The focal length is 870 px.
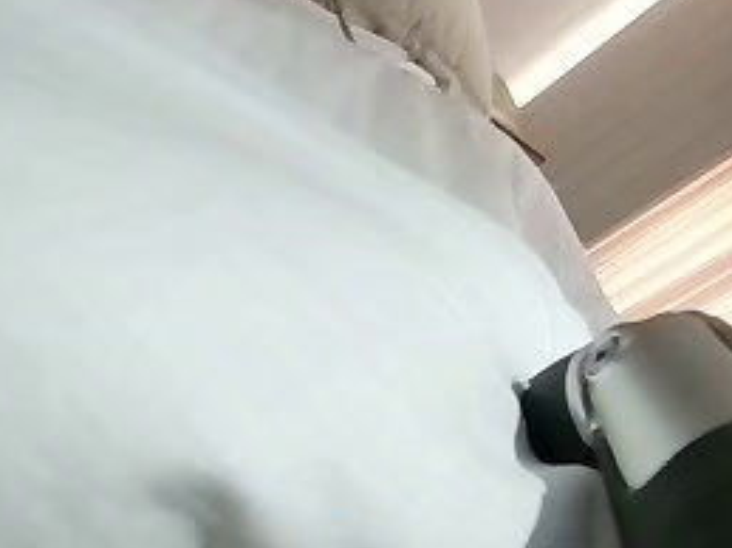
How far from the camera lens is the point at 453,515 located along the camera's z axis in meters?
0.09

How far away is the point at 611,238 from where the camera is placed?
12.579 ft

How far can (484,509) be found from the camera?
89mm

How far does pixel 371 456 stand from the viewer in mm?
87

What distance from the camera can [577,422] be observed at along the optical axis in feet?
0.31

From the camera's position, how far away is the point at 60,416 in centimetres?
8.5

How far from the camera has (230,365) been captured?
8.7 centimetres

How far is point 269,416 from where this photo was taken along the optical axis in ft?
0.28
